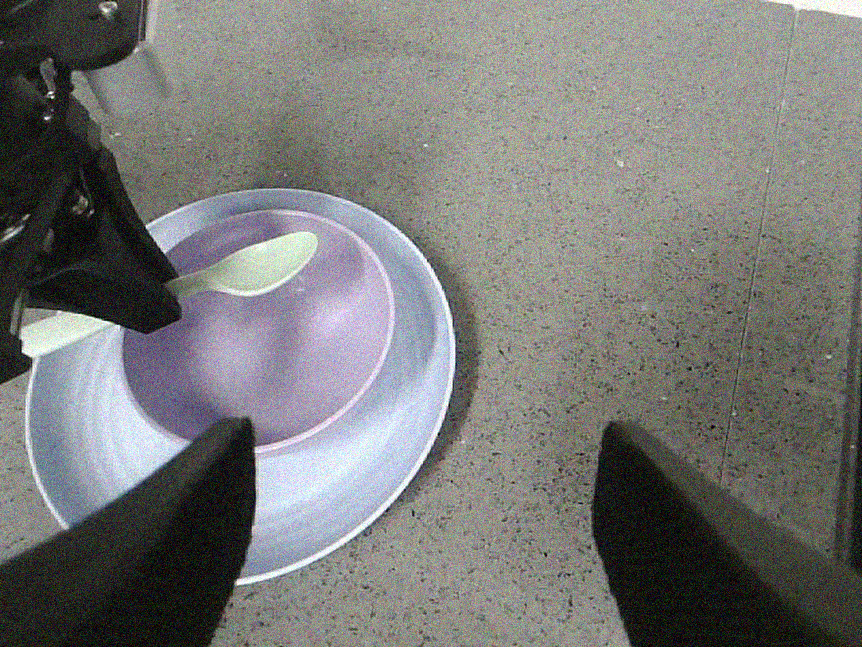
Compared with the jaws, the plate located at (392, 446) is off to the left.
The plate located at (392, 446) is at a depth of thirty-four centimetres.
